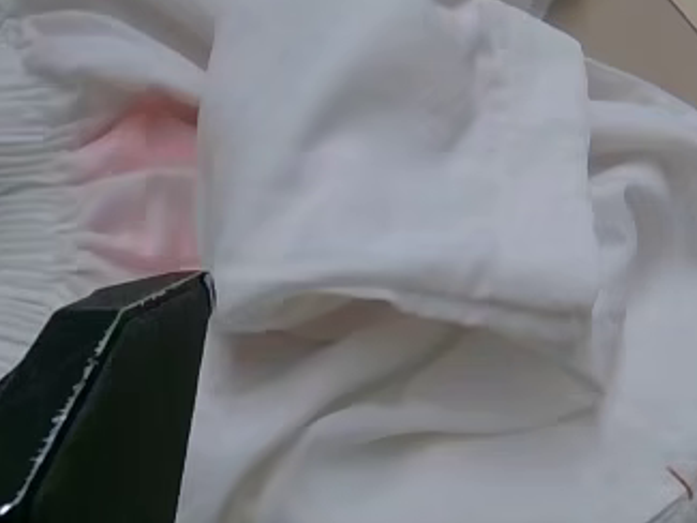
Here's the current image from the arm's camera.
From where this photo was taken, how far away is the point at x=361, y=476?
6.3 in

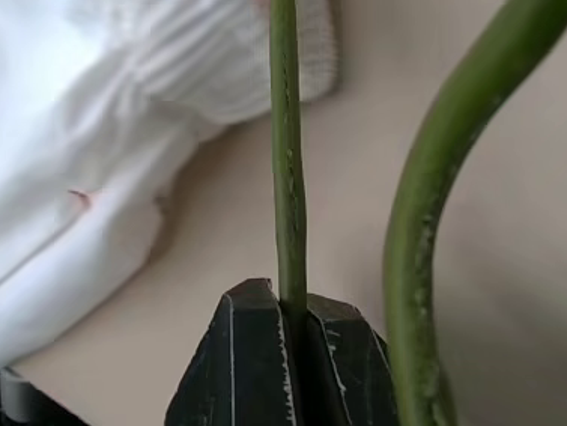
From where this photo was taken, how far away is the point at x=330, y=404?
2.5 in

